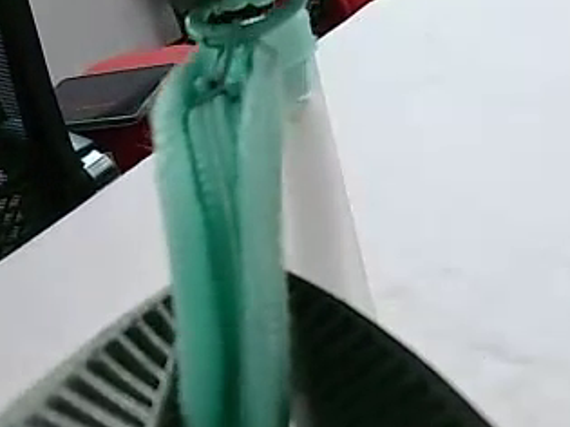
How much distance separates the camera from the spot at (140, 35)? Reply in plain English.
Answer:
Somewhere near 2553 millimeters.
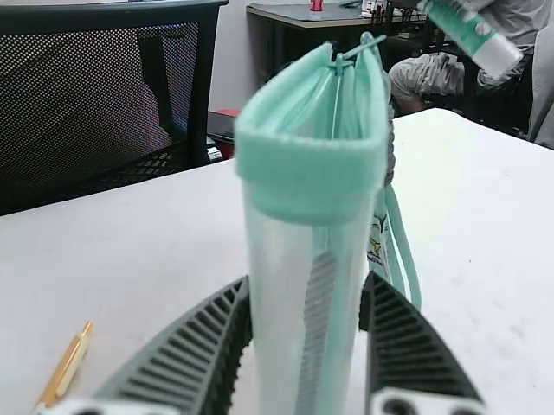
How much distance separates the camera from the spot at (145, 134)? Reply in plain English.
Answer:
Somewhere near 650 millimeters.
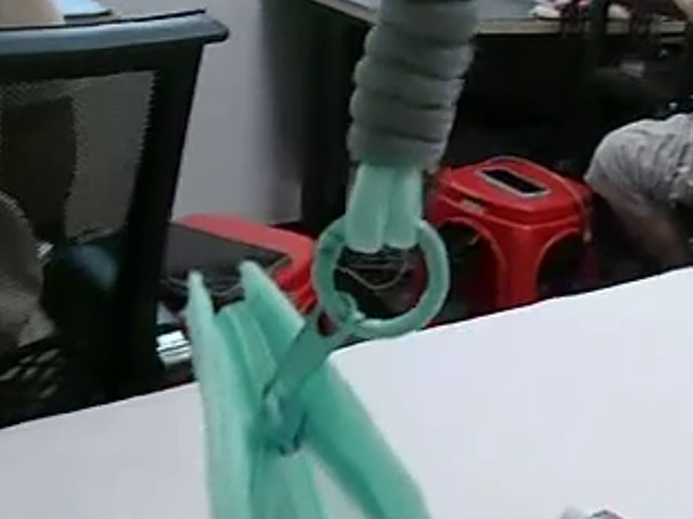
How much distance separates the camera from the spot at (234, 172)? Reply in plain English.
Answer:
Somewhere near 2620 millimeters.
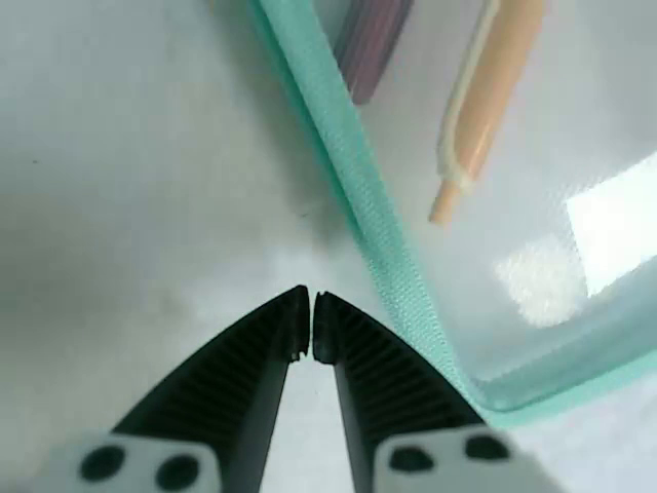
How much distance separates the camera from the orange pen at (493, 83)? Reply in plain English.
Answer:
Somewhere near 153 millimeters.
